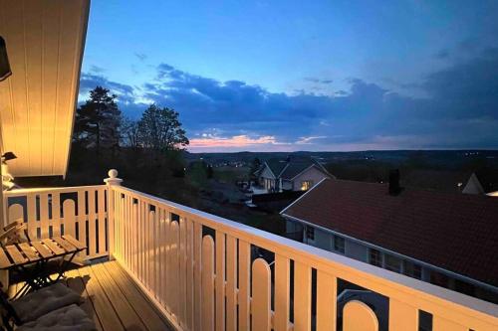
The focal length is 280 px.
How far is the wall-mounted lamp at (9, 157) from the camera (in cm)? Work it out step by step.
Edge pixels: (1, 160), (16, 156)
Actual size ≈ 14.8 cm
Apparent size = √((16 − 1)² + (160 − 156)²) = 16 px
Distance = focal length × actual size / apparent size = 280 × 14.8 / 16 = 259.0 cm
